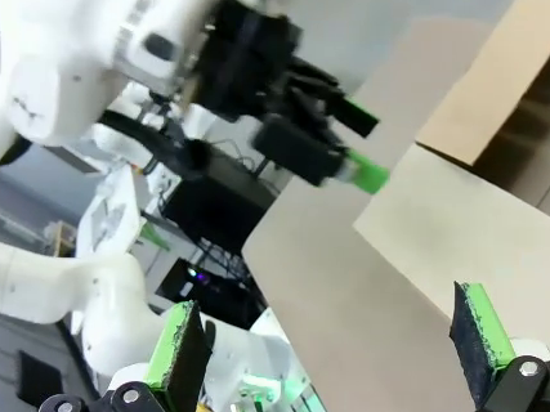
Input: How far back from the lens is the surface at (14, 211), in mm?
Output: 4629 millimetres
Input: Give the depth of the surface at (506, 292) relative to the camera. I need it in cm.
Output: 35 centimetres
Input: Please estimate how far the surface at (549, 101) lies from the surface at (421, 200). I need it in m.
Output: 0.23 metres
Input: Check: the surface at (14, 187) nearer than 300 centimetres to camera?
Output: nope
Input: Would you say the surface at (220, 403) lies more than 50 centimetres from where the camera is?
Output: yep
